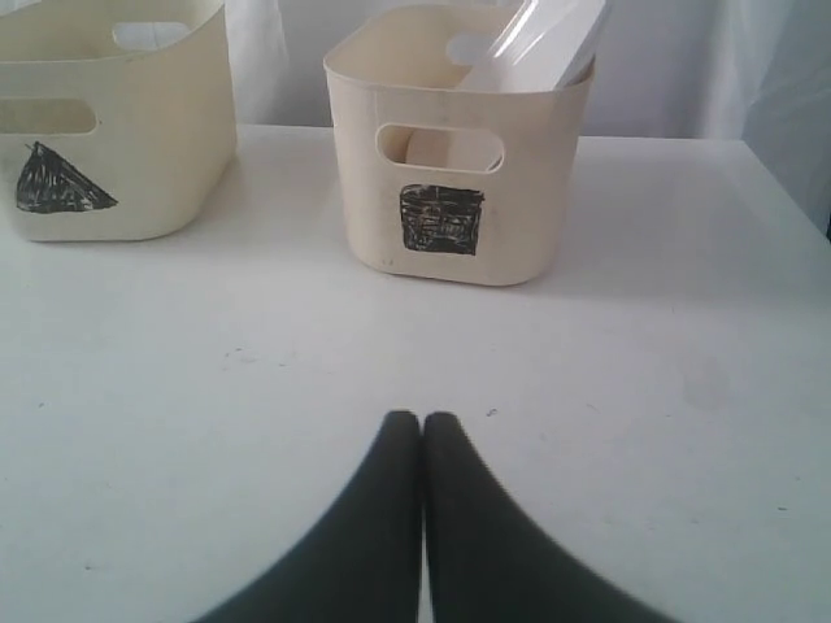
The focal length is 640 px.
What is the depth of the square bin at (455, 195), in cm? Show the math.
Physical span ≈ 15.5 cm
Edge pixels: (335, 127), (574, 155)
Apparent span = sqrt((574 - 335)^2 + (155 - 127)^2) = 241 px
Depth = focal length * physical span / apparent span = 640 * 15.5 / 241 = 41.2 cm
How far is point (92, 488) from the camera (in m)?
0.327
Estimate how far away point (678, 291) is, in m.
0.481
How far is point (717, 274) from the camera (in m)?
0.502
